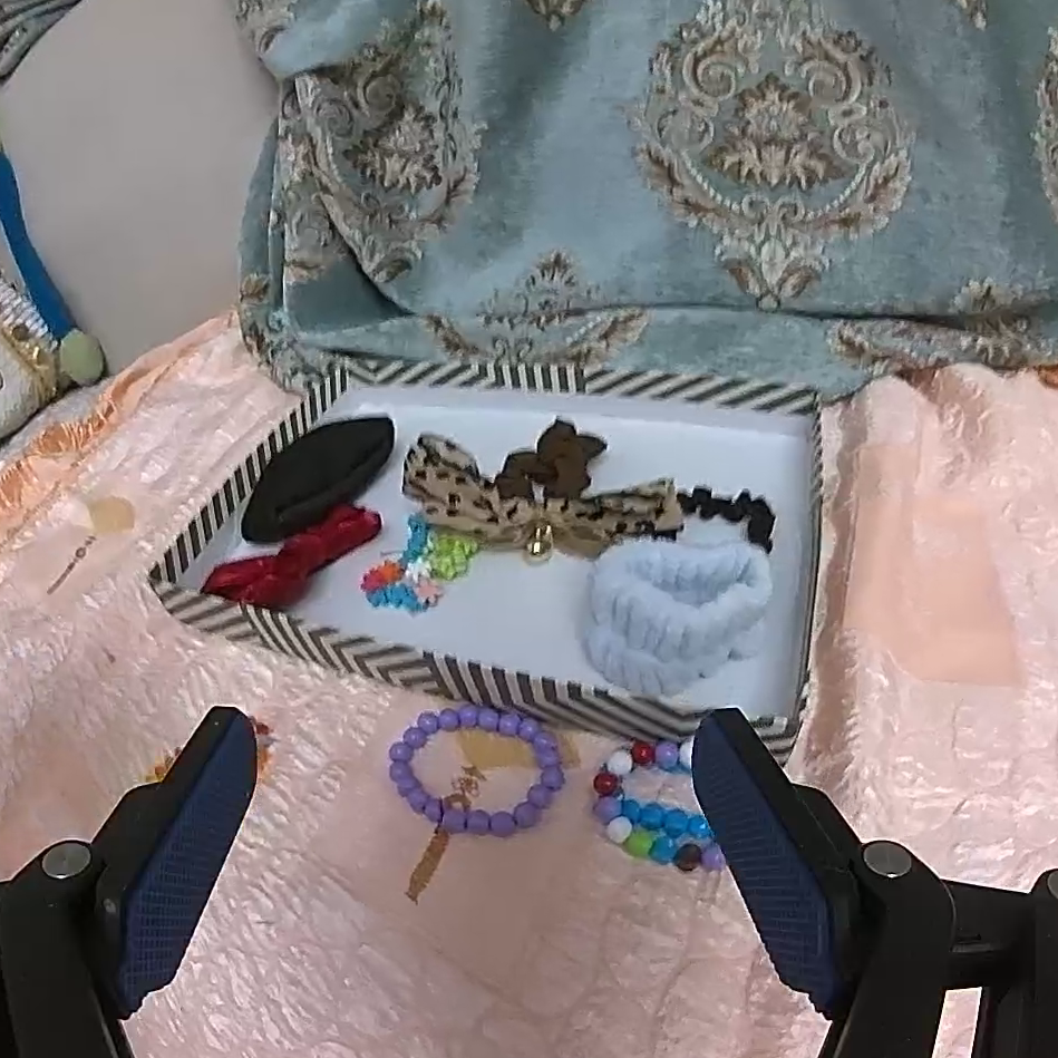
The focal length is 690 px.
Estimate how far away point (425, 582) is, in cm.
33.6
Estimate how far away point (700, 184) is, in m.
0.426
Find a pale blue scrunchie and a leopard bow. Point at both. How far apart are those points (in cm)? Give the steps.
Pale blue scrunchie: pixel (671, 611), depth ≈ 24.9 cm
Leopard bow: pixel (443, 475), depth ≈ 33.8 cm
Gap across the image ≈ 10.6 cm
Depth gap = 33.8 − 24.9 = 8.9 cm
Straight-line distance = √(gap across the image² + depth gap²) = √(10.6² + 8.9²) = 13.8 cm
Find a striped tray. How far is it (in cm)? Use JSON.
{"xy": [443, 676], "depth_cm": 28.0}
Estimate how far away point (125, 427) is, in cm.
56.5
